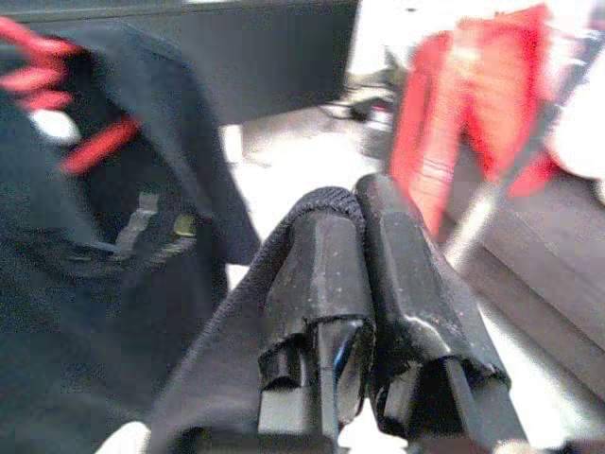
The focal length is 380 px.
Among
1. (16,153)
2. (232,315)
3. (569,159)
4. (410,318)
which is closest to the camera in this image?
(410,318)

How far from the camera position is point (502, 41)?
69.2 cm

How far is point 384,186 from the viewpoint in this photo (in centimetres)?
8.9

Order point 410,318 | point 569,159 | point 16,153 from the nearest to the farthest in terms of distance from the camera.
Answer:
point 410,318, point 16,153, point 569,159

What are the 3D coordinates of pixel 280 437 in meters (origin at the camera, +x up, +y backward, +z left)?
(-0.030, -0.052, 0.003)

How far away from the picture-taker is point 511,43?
695 millimetres

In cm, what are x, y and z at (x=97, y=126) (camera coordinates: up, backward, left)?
(6.1, -25.0, 13.4)

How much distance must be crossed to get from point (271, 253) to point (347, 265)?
28mm

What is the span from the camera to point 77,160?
0.248 meters

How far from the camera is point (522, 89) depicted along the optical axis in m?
0.683

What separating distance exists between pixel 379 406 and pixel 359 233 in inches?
1.19

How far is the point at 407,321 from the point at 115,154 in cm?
26.4

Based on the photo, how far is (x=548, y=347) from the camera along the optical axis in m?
0.806

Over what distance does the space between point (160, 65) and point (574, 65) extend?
1.039 ft

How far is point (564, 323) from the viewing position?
0.751m

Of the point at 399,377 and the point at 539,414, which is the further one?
the point at 539,414

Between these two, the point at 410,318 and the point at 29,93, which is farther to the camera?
the point at 29,93

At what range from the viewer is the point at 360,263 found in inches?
2.55

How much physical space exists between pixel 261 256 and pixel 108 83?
0.210 meters

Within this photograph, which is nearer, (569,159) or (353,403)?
(353,403)

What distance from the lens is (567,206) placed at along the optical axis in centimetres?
67.8

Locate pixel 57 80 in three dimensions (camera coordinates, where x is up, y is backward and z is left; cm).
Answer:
(8.0, -22.1, 14.2)

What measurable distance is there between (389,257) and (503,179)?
38.3 cm
